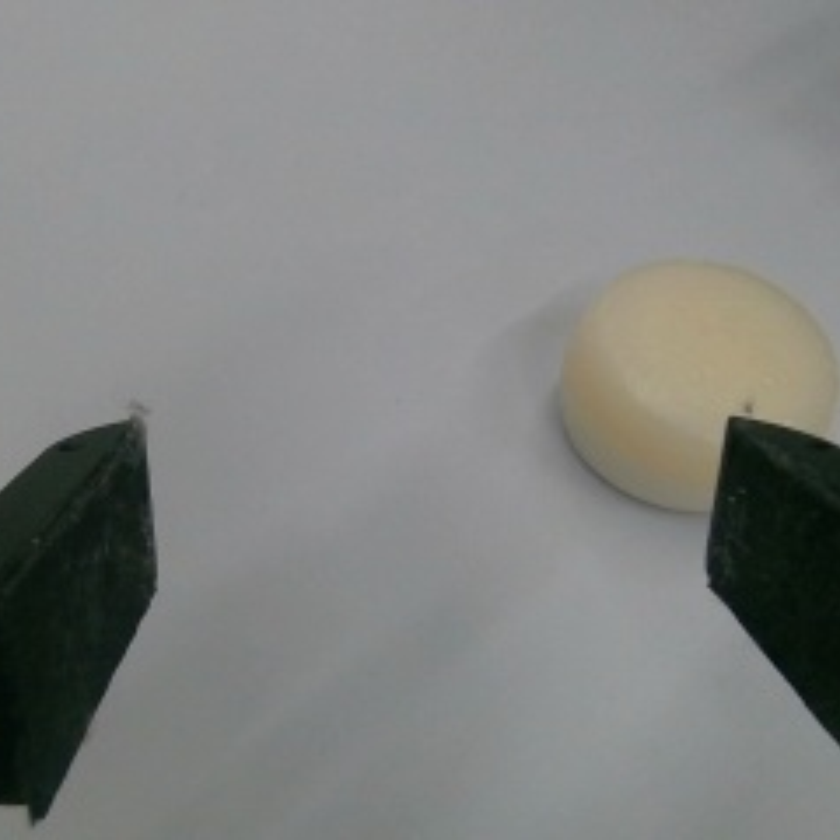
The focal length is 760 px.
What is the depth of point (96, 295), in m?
0.24
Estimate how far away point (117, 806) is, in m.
0.16
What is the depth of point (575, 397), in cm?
19.4
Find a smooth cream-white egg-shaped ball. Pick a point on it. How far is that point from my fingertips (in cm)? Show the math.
Where the fingertips would meet: at (418, 470), depth ≈ 11.4 cm
Smooth cream-white egg-shaped ball: at (694, 351), depth ≈ 18.6 cm
Forward = object depth - fingertip depth = 18.6 - 11.4 = 7.2 cm
Right of the fingertips ≈ 7.4 cm
Down from the fingertips ≈ -2.4 cm
Straight-line distance = sqrt(forward^2 + right^2 + down^2) = sqrt(7.2^2 + 7.4^2 + (-2.4)^2) = 10.6 cm
